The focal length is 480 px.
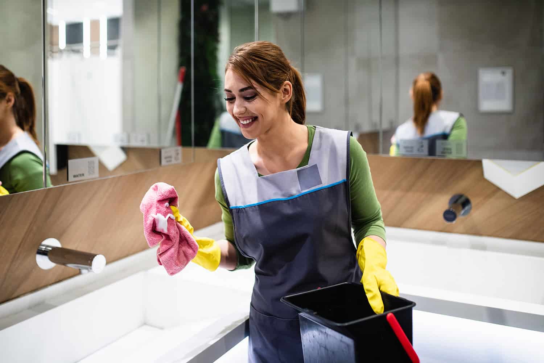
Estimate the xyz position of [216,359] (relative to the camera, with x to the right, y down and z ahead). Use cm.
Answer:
(-12, 38, 101)

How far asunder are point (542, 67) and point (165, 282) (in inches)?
50.9

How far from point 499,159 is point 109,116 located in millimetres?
1263

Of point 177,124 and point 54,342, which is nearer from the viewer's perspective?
point 54,342

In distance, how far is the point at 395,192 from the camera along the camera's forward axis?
1.70 metres

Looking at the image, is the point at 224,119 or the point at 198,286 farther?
the point at 224,119

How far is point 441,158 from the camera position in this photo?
1601 millimetres

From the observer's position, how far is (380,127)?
1.73 metres

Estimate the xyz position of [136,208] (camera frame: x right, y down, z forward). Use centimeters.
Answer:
(-43, 8, 150)

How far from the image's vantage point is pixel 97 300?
1266mm

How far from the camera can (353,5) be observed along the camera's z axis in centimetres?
176

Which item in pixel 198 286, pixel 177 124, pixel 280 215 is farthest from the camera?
pixel 177 124

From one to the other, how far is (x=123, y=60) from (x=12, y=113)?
58 centimetres

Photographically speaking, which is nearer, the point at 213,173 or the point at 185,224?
the point at 185,224

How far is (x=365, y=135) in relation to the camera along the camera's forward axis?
1.79m

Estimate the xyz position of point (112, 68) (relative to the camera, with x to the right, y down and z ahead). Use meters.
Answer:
(-0.53, -0.38, 1.59)

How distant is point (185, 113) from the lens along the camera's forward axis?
1.84 metres

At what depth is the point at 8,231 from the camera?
42.8 inches

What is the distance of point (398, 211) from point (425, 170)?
0.18 metres

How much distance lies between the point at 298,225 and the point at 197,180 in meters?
0.86

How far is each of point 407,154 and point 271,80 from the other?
0.83 metres

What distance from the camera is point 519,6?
1439 mm

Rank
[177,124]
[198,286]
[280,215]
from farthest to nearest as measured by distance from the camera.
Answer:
1. [177,124]
2. [198,286]
3. [280,215]
